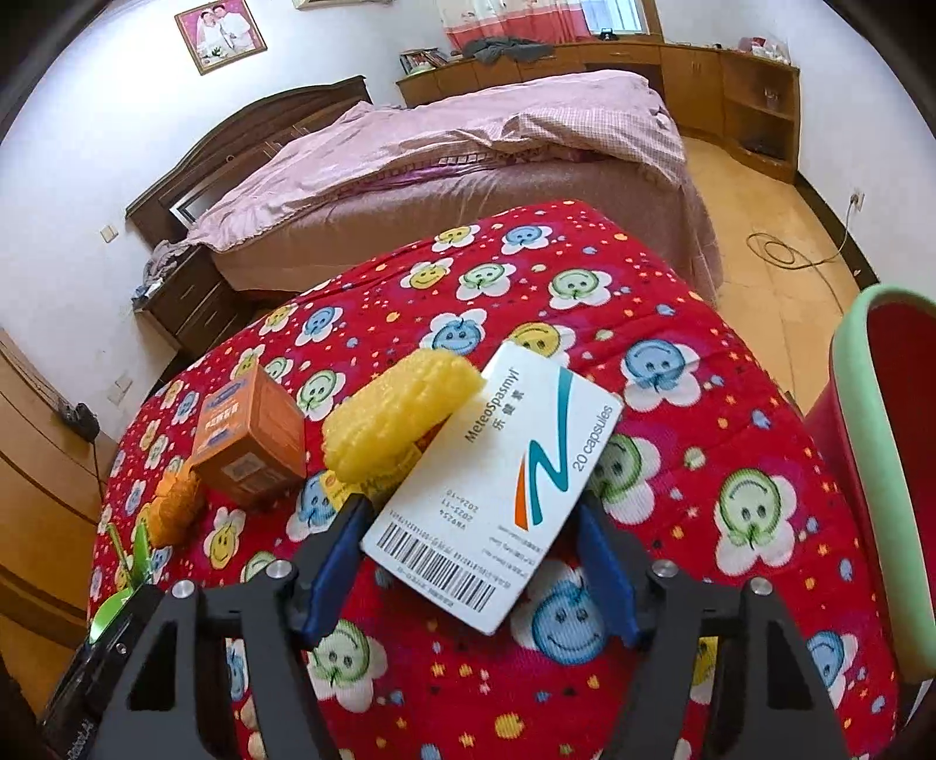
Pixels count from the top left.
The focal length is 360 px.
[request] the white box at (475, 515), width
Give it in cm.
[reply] 4.7 cm
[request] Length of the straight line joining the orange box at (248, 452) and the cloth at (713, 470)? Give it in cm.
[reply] 18.8 cm
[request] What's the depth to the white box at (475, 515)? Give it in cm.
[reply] 10.2 cm
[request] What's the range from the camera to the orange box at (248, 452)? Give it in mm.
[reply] 136 mm
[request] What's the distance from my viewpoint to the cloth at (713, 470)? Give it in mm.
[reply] 108 mm
